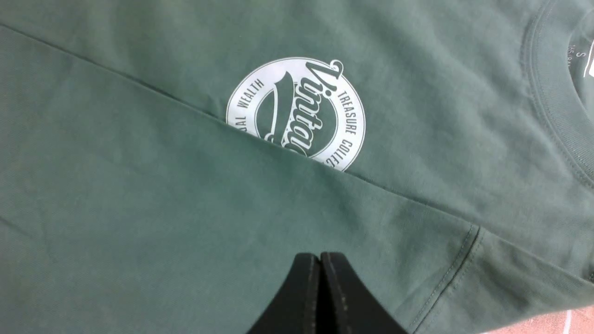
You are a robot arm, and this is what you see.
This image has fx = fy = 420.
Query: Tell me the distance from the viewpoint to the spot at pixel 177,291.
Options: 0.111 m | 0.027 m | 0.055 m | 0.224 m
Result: 0.224 m
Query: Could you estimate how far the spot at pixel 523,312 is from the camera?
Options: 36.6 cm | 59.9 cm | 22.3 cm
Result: 22.3 cm
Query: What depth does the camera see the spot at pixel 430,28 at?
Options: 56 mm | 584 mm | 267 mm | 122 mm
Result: 267 mm
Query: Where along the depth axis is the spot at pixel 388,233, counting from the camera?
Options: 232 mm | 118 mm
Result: 232 mm
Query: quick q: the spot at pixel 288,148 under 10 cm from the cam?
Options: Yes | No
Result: No
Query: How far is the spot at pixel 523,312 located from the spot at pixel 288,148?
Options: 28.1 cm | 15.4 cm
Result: 15.4 cm
